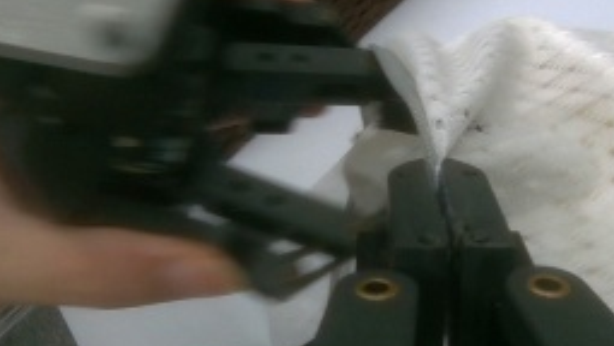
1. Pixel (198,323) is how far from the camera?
0.313 metres
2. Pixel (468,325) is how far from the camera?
0.076 metres
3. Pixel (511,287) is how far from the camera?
0.067 metres
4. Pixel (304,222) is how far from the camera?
0.136 metres
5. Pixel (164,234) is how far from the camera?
0.133 metres
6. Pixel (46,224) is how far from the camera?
0.130 metres
